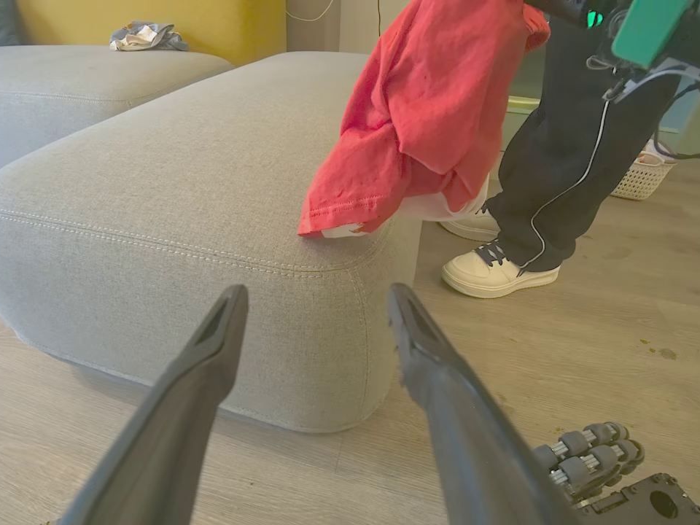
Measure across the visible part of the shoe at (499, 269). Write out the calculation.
Physical size ≈ 12.2 cm
Edges: (492, 242), (506, 294)
Apparent size = √((506 − 492)² + (294 − 242)²) = 54 px
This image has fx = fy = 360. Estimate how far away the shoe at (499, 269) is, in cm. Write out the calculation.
Depth = focal length × physical size / apparent size = 360 × 12.2 / 54 = 81.3 cm
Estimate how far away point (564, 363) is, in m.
0.67
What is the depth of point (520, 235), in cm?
75.1
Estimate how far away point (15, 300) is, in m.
0.44
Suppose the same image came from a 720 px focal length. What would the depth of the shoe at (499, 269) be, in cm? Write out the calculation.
Depth = focal length × physical size / apparent size = 720 × 12.2 / 54 = 162.7 cm
